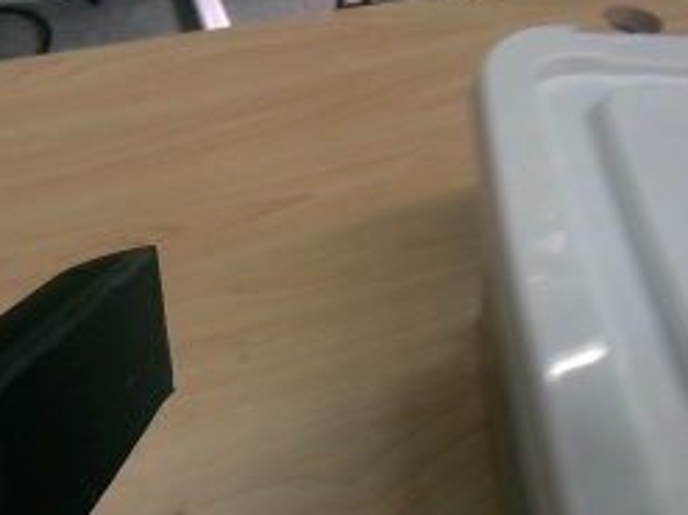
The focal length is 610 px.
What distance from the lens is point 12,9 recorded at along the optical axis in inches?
64.77

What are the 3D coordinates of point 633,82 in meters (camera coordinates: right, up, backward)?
(0.100, 0.060, -0.198)

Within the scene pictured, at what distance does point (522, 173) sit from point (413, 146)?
218 mm

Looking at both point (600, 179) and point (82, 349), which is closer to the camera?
point (82, 349)

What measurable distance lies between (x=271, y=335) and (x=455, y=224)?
4.68 inches

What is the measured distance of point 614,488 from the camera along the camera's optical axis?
4.35 inches

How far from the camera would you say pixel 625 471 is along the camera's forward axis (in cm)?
11.2

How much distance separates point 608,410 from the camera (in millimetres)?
120

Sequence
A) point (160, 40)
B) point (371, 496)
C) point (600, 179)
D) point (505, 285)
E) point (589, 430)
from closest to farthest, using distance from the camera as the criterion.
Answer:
point (589, 430), point (505, 285), point (600, 179), point (371, 496), point (160, 40)

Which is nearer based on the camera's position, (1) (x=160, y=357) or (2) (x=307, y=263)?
(1) (x=160, y=357)

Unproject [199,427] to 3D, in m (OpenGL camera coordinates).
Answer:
(-0.059, -0.071, -0.259)

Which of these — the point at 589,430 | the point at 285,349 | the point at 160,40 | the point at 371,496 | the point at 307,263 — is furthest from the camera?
the point at 160,40

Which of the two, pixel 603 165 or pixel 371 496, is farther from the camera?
pixel 371 496

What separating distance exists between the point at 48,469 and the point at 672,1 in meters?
0.59

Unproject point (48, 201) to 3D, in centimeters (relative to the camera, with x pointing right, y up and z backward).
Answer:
(-16.0, 3.1, -34.7)

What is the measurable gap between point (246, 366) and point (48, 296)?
0.668 feet

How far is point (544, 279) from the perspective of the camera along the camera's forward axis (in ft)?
0.46

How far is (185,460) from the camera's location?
25.0 centimetres

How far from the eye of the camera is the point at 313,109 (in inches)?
15.78

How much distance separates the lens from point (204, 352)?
11.13 inches

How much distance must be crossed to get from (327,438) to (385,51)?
0.985 ft

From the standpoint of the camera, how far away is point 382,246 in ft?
1.06

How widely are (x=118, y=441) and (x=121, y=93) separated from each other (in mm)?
376
